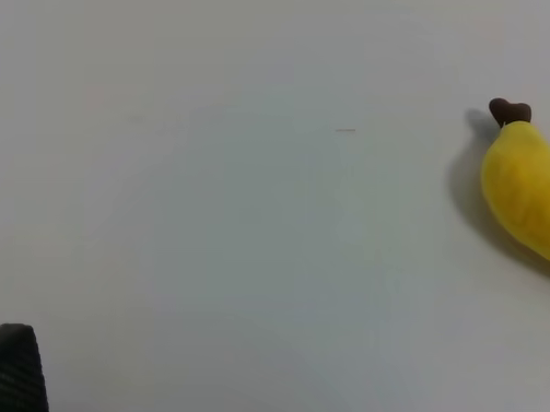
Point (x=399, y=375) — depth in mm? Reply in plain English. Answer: It's roughly 361 mm from the lens.
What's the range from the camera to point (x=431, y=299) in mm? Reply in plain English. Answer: I'd say 385 mm.
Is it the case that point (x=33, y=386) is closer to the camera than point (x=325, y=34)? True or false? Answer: True
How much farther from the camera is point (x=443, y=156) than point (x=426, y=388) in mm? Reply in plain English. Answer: I'd say 84 mm.
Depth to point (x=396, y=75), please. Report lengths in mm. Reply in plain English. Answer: Its depth is about 480 mm.
